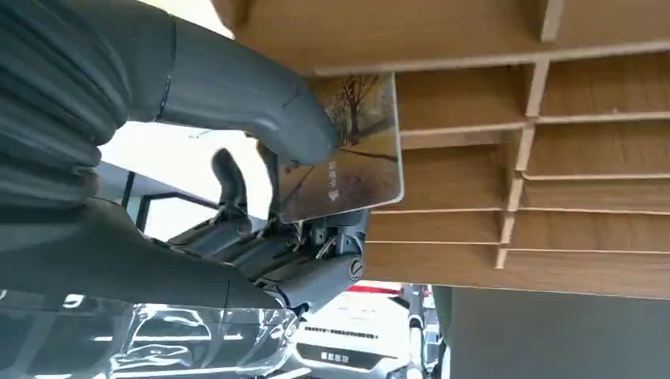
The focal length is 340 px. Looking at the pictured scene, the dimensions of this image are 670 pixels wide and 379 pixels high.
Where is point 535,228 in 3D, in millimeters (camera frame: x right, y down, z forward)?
(108, 19, 183)

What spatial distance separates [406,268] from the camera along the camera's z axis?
23.0cm

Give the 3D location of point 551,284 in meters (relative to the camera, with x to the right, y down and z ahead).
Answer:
(0.126, 0.054, 0.198)

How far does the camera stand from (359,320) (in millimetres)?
7492

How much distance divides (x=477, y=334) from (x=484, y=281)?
0.321ft

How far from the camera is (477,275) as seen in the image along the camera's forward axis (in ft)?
0.70

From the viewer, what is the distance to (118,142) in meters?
0.39

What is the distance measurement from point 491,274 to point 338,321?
7.96 m

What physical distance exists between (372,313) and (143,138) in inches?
300.27

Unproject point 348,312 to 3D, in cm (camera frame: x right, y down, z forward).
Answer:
(27.5, 267.7, 762.1)

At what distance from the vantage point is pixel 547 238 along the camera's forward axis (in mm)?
180

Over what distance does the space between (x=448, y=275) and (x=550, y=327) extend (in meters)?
0.11

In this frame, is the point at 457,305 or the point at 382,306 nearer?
the point at 457,305

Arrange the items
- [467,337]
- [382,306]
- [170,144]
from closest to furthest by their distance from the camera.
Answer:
1. [467,337]
2. [170,144]
3. [382,306]

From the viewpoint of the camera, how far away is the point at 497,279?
0.21m

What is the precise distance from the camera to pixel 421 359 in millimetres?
1989

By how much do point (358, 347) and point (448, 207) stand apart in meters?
7.96

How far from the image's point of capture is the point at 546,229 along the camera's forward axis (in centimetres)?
18.1

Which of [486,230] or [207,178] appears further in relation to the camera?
[207,178]

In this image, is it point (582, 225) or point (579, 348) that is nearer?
point (582, 225)

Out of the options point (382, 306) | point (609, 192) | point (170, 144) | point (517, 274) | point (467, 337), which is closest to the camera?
point (609, 192)

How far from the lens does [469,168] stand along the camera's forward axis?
7.12 inches
